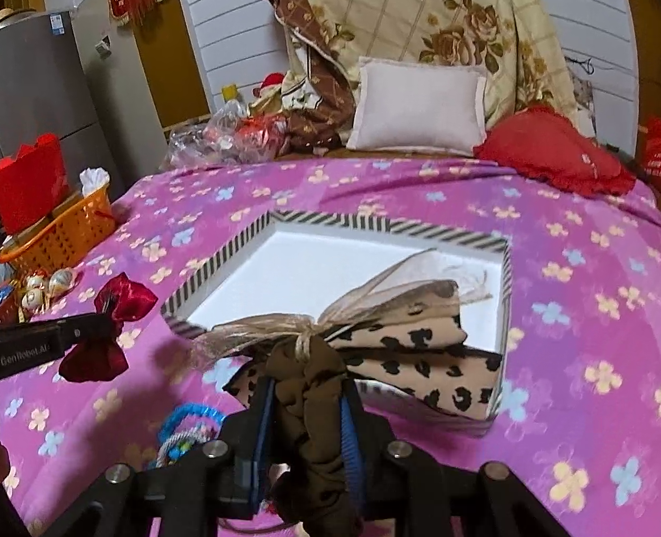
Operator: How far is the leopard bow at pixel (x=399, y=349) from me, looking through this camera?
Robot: 10.8 cm
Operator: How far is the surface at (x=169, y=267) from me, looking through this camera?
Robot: 44.8 cm
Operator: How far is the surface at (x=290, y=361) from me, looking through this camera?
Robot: 11.3 cm
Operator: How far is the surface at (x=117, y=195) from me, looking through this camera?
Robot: 130.8 cm
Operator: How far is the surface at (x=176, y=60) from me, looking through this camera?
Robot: 111.6 cm
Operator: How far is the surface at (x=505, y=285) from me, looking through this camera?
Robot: 27.9 cm
